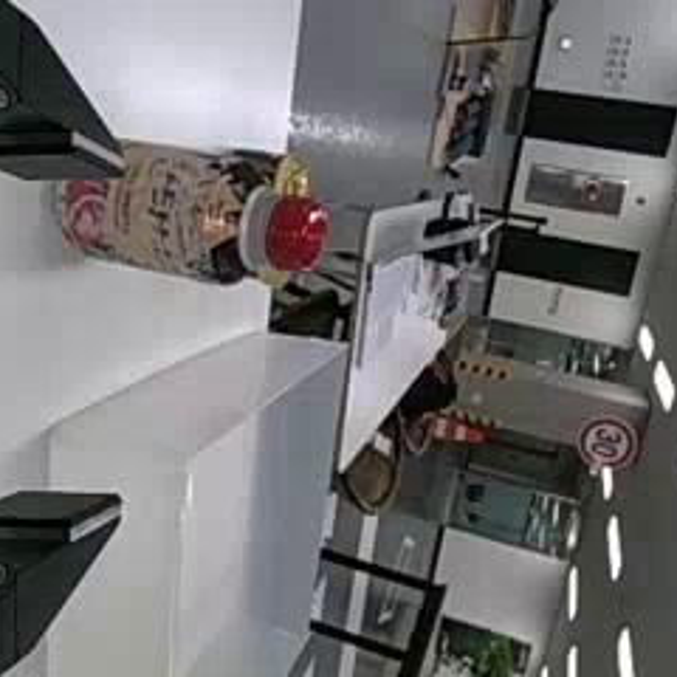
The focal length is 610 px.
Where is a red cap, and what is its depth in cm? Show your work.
Position in the image: (300, 229)
Opposite edges: (289, 268), (305, 202)
Size in pixels = sqrt((305 - 289)^2 + (268 - 202)^2) = 68 px
Real size: about 3.2 cm
Distance from the camera = focal length * real size / size in pixels = 610 * 3.2 / 68 = 28.7 cm
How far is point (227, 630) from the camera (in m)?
0.635
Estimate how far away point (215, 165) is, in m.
0.290
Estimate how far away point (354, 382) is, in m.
1.344
